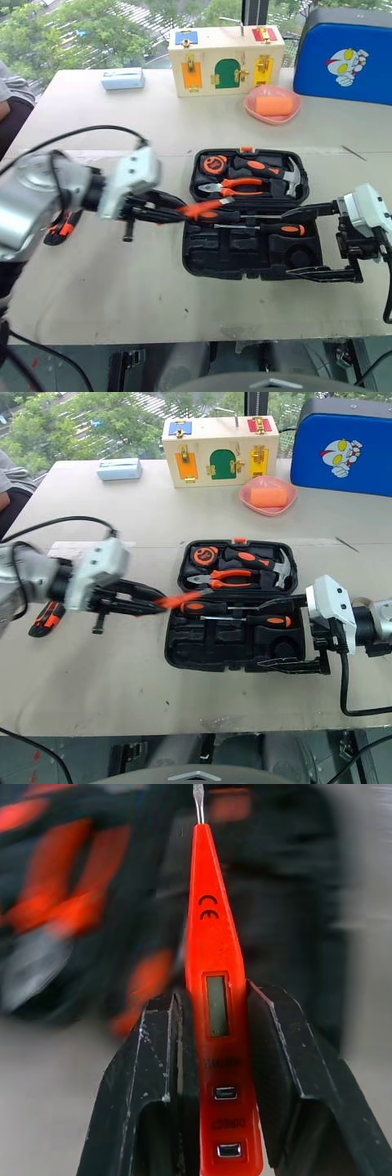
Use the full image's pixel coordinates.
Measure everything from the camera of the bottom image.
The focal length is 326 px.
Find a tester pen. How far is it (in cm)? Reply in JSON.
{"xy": [210, 989], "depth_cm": 9.0}
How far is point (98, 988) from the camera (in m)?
0.183
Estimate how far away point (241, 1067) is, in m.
0.086
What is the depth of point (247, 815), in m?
0.251
